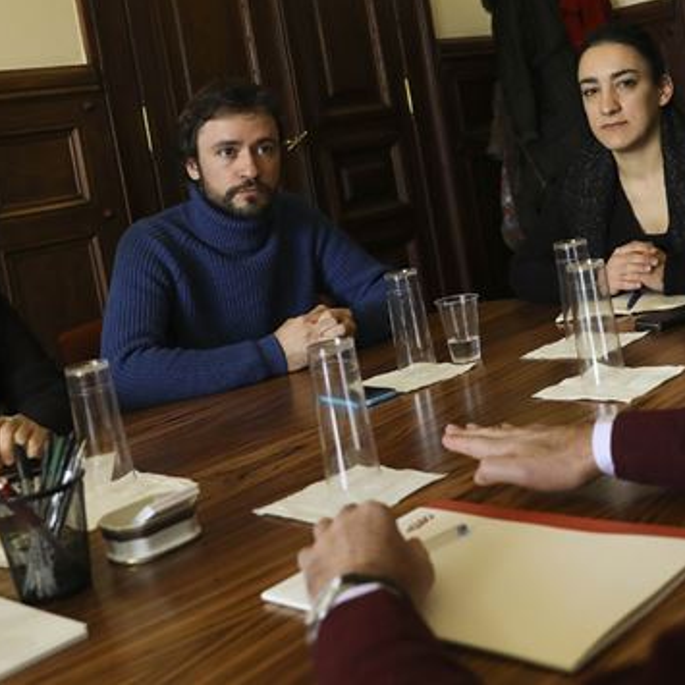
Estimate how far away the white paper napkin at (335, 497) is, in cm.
116.0
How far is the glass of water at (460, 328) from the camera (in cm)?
177.0
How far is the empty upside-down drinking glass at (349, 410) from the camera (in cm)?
119.3
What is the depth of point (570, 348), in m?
1.749
